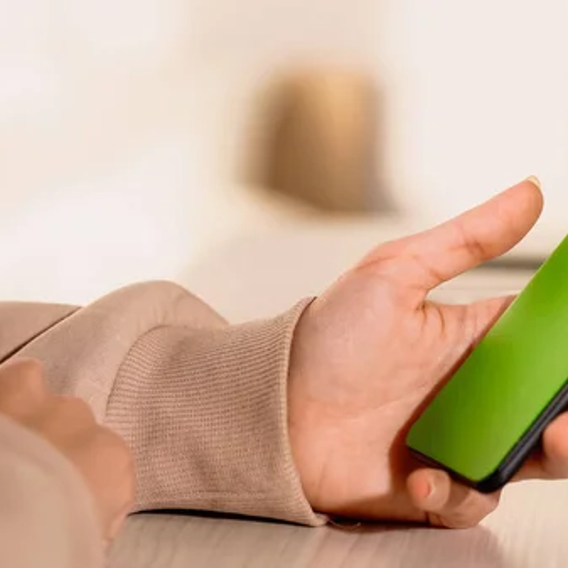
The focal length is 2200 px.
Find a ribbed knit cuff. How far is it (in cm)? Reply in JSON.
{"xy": [213, 420], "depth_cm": 80.3}
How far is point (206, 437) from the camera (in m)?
0.81
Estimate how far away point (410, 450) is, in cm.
79.0
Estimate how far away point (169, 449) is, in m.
0.81
